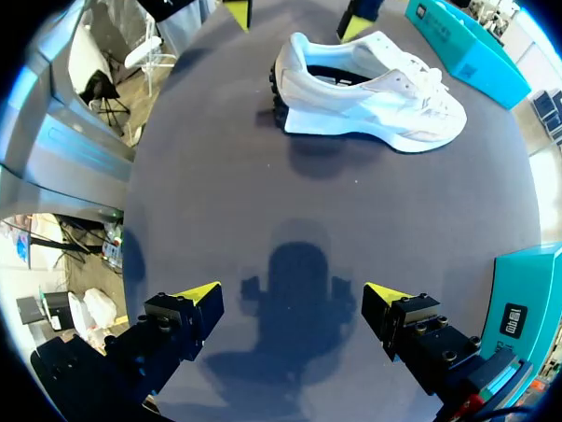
depth to pixel [436, 221] = 20 centimetres
pixel [284, 305] distance from lens = 21 centimetres
range to pixel [362, 85] = 15 centimetres
